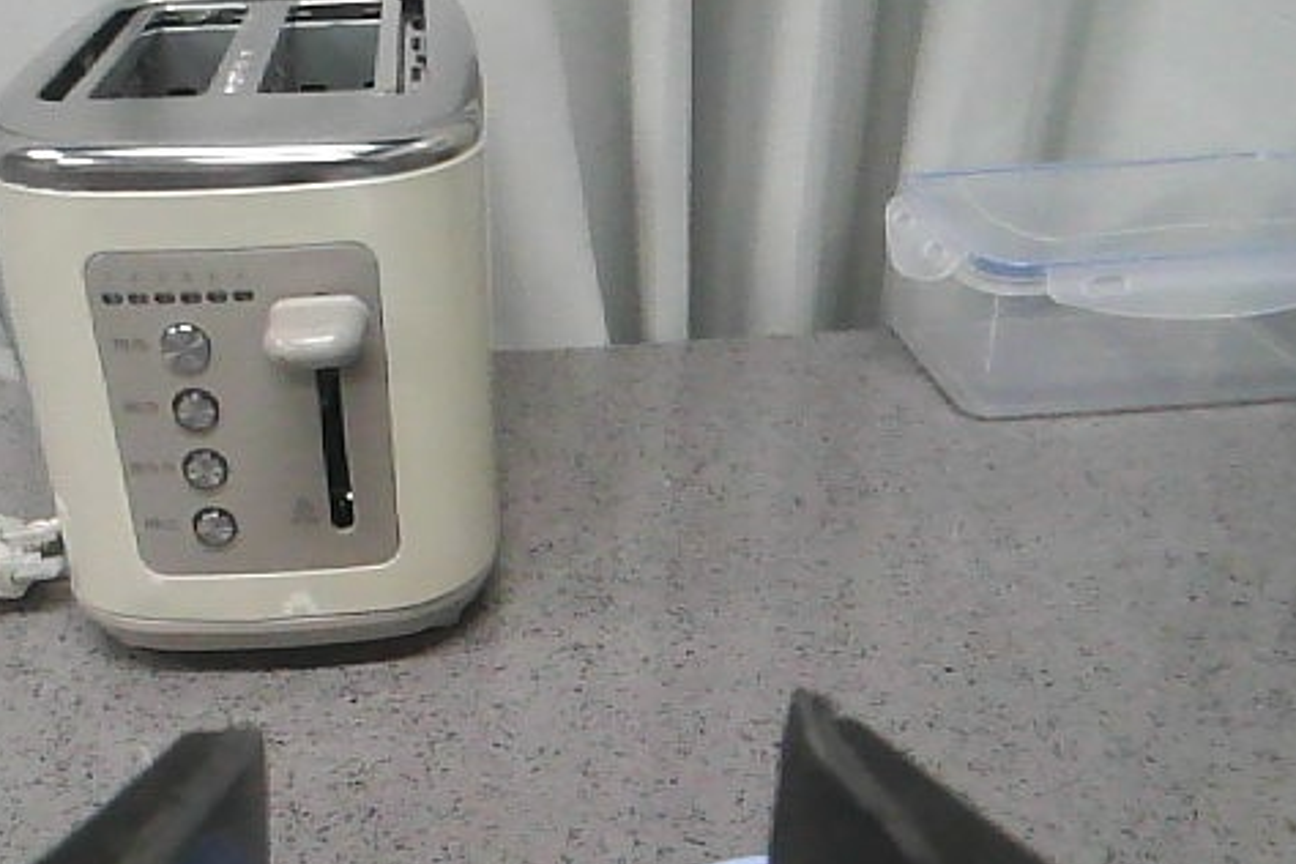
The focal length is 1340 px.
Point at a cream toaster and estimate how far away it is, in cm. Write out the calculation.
Position in the image: (231, 181)
Edge pixels: (14, 330), (487, 309)
Size in pixels = sqrt((487 - 14)^2 + (330 - 309)^2) = 473 px
Actual size: about 14.1 cm
Distance from the camera = focal length * actual size / size in pixels = 1340 * 14.1 / 473 = 39.9 cm
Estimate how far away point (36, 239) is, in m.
0.379
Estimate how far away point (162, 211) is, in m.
0.372
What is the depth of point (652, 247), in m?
0.660
